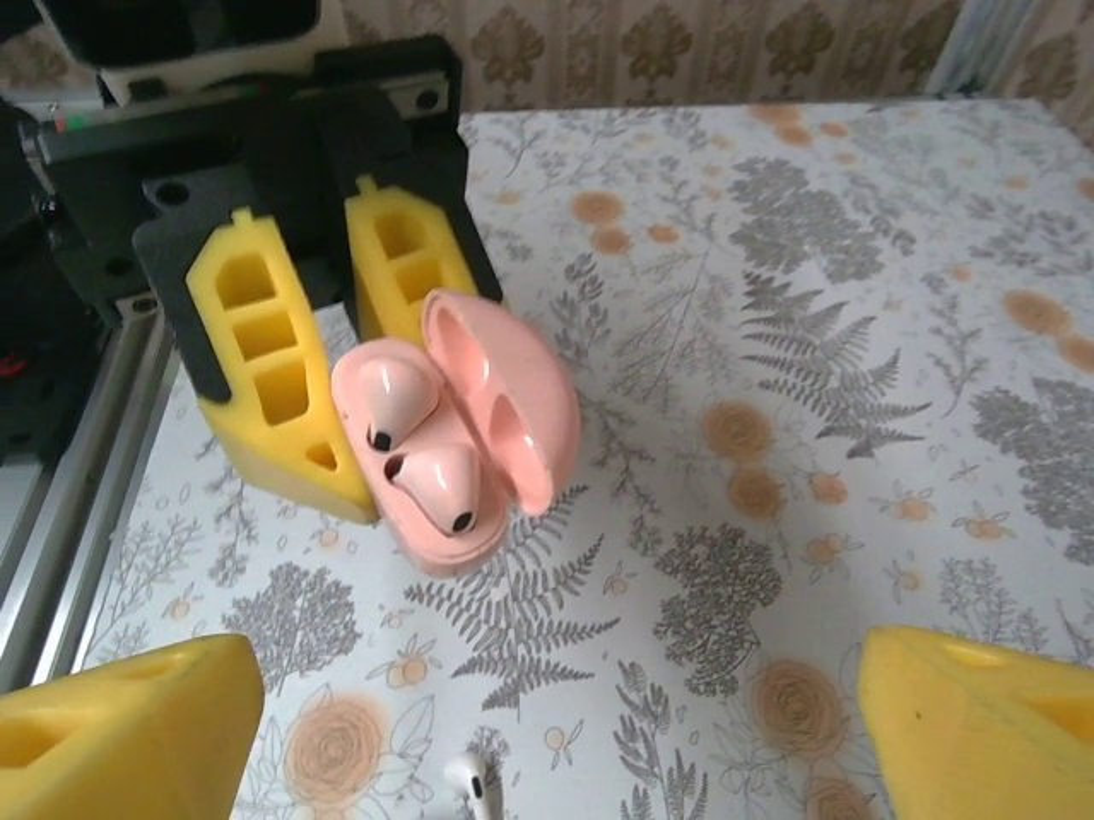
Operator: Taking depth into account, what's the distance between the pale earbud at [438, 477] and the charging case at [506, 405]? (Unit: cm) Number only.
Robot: 1.8
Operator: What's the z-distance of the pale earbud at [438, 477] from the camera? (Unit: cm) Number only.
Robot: 11.5
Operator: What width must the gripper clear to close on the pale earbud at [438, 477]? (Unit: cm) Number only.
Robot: 1.4
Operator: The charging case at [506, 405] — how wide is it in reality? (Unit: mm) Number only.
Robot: 41
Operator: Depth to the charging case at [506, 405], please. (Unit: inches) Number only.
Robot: 4.7
